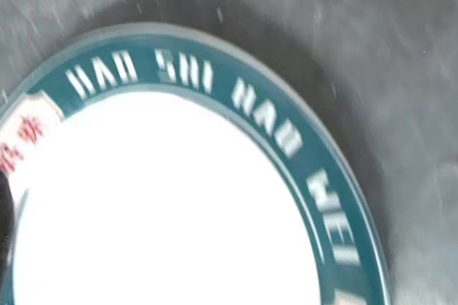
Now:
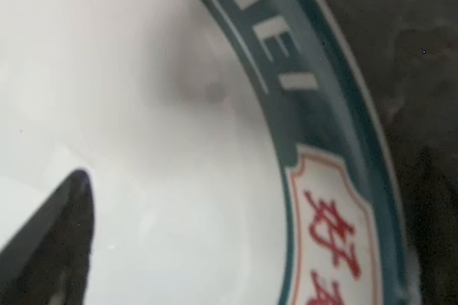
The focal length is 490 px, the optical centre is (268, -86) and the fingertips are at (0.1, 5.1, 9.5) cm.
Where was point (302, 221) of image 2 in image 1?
out of view
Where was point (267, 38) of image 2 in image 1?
[332, 228]
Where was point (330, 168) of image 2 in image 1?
out of view
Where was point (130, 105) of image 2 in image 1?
[219, 237]
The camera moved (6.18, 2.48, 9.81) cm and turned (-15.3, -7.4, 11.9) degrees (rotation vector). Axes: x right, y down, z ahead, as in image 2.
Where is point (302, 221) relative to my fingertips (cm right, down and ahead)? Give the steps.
In image 1: out of view, so can't triangulate
Depth ≈ 10.0 cm
Right of the camera ≈ 0.7 cm
Down from the camera ≈ 5.8 cm
Offset = (right, down, depth) − fingertips = (0.7, 5.8, 10.0) − (0.1, 5.1, 9.5) = (0.6, 0.7, 0.5) cm
Would closing now pinch that exact spot? yes
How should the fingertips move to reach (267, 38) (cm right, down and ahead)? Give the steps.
In image 1: (332, 228)
Lens distortion: small
Without the rotation = (332, 228) rotated by (15.3, 7.4, -11.9) degrees = (432, 51)
Parallax in x = 432 − 267 = 165 px
Pixels from centre = 432 − 268 = 164 px
Depth = (focal length × move right − pixels from centre × move ahead) / parallax = (490 × 6.18 − 164 × 9.81) / 165 = (3028.2 − 1608.84) / 165 = 1419.36 / 165 = 8.6 cm
Right of the camera ≈ 0.0 cm
Down from the camera ≈ 2.0 cm
Offset = (right, down, depth) − fingertips = (0.0, 2.0, 8.6) − (0.1, 5.1, 9.5) = (-0.1, -3.1, -0.9) cm
Would closing now pinch that exact spot? no
